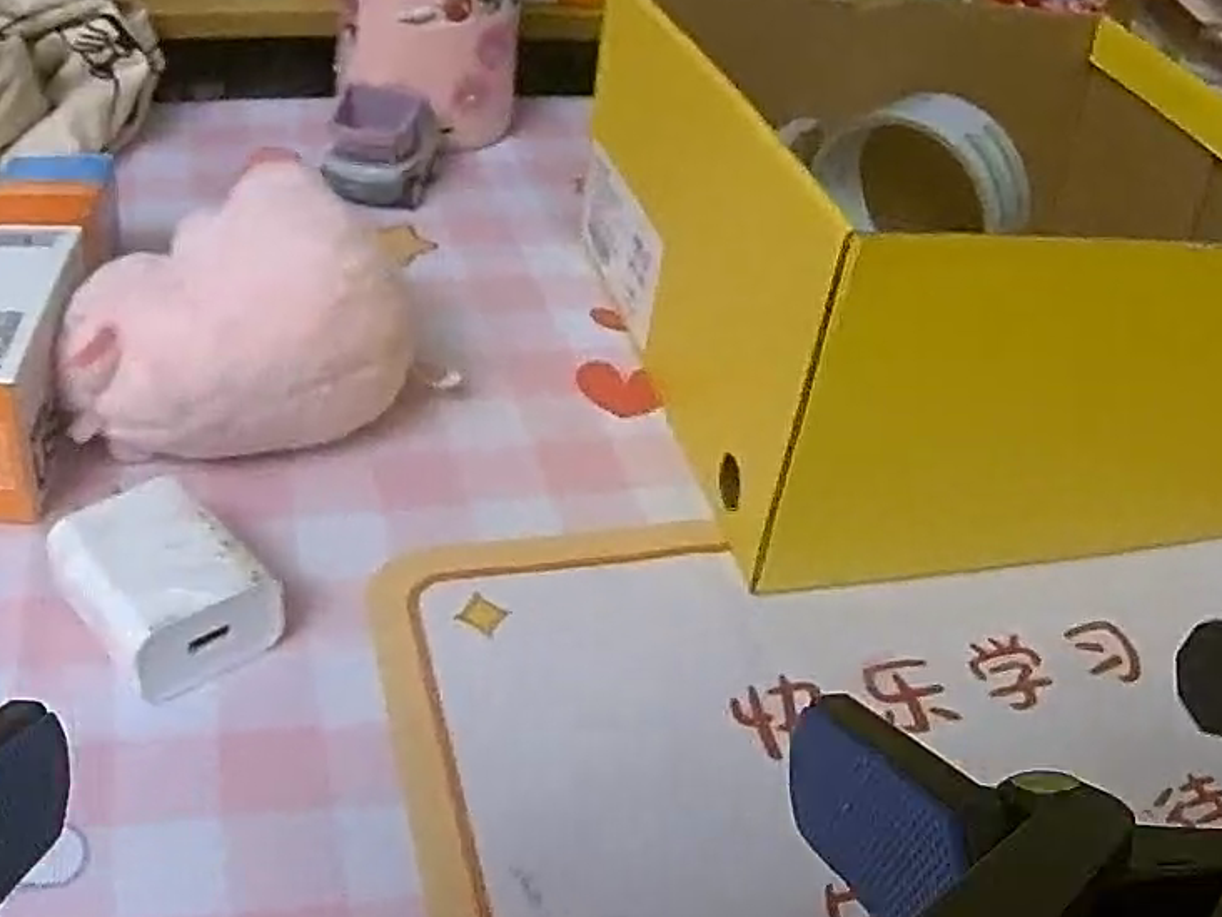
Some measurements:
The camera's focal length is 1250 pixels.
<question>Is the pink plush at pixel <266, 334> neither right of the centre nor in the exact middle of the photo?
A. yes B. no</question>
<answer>A</answer>
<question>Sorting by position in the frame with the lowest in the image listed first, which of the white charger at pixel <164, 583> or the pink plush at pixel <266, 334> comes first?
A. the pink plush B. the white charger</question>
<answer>B</answer>
